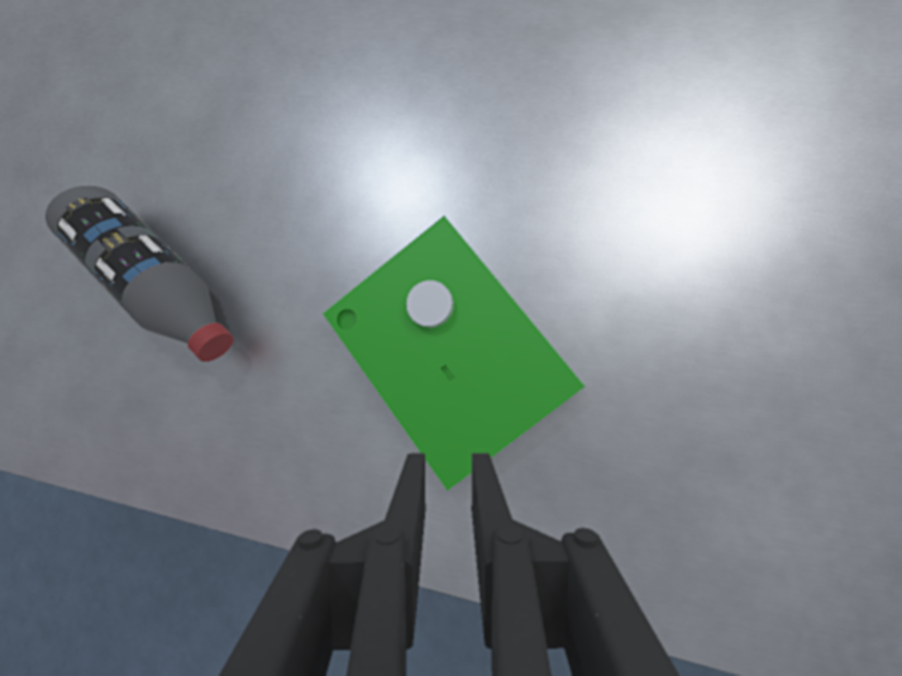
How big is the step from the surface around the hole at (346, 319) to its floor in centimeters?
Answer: 0.5
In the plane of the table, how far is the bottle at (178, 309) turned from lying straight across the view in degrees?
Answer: 41
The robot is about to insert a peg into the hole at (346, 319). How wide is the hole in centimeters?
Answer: 1.7
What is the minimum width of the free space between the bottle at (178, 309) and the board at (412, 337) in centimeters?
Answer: 7.6
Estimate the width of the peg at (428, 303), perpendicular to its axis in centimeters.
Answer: 3.4
